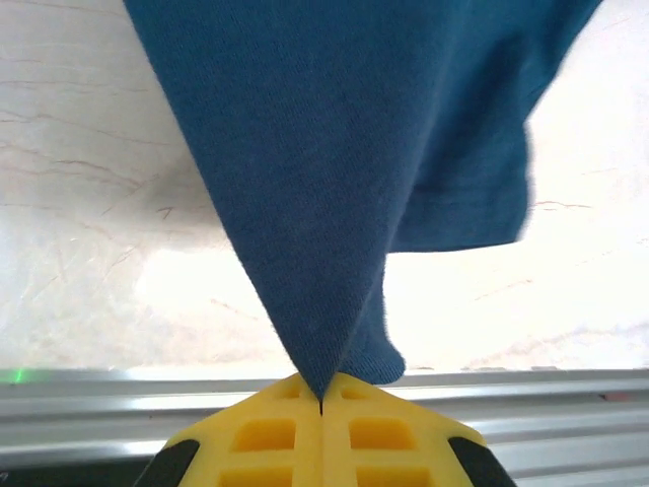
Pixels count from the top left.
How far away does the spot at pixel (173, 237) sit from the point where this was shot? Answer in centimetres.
15.2
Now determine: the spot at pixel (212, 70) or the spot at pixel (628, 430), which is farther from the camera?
spot at pixel (628, 430)
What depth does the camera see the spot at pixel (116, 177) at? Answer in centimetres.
14.0
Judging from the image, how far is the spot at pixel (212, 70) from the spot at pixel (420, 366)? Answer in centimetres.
16.1
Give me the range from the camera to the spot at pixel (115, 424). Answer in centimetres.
17.1
